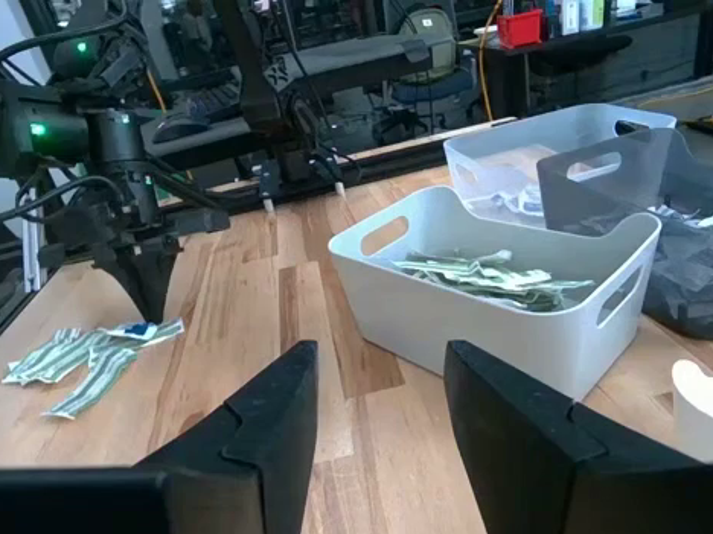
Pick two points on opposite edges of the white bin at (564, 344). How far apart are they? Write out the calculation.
Physical size ~ 20.4 cm
Opposite edges: (337, 269), (640, 309)
Size in pixels = sqrt((640 - 337)**2 + (309 - 269)**2) = 306 px
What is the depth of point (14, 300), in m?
0.63
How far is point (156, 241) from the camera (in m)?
0.48
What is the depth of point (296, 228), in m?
0.66
